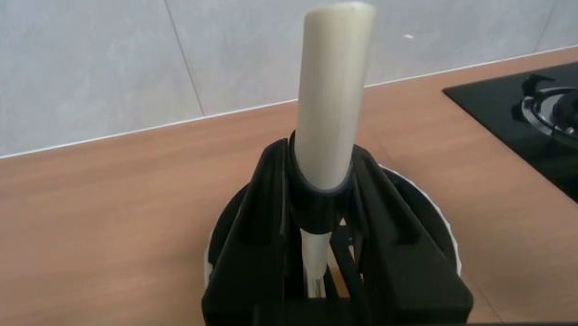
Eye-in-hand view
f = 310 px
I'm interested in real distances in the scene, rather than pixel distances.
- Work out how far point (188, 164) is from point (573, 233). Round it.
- The distance is about 22 in.
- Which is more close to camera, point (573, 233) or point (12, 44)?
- Going with point (573, 233).
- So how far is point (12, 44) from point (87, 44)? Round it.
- I get 4 in.
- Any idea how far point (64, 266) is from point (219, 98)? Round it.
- Best guess: 16 in.
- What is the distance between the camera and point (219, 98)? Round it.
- It's 25 in away.
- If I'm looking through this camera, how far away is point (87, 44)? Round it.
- Around 21 in.
